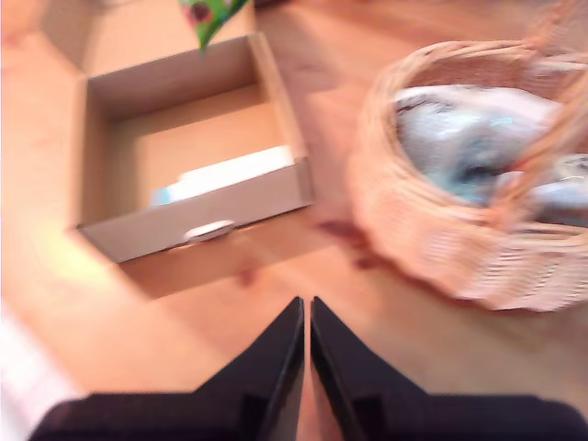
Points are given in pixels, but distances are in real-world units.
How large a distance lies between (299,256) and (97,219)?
19.1cm

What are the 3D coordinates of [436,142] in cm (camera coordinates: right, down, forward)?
(9.9, -5.8, 30.3)

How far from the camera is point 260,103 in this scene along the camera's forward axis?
487 mm

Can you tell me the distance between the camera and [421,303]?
343 mm

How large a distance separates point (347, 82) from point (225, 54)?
0.144m

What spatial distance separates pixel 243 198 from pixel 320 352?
270 mm

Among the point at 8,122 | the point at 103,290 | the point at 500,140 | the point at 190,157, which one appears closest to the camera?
the point at 500,140

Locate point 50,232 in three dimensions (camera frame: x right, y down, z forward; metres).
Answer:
(-0.250, 0.010, 0.419)

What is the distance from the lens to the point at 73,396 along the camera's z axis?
328 millimetres

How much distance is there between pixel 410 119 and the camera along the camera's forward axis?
303 millimetres

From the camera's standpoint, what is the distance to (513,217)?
212 millimetres

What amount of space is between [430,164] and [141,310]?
10.61 inches

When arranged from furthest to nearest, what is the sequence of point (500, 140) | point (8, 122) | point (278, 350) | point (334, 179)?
1. point (8, 122)
2. point (334, 179)
3. point (500, 140)
4. point (278, 350)

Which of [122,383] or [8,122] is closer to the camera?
[122,383]

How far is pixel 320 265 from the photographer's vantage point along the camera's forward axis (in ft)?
1.215

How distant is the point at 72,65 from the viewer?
1.508ft

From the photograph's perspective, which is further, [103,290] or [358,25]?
[358,25]

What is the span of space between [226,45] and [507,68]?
28.4 centimetres

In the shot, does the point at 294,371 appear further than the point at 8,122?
No

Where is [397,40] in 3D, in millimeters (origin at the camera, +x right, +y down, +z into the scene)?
(122, -229, 525)

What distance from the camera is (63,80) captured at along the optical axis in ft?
1.813

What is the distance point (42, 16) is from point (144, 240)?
0.293 m

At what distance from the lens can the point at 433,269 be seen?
303 millimetres
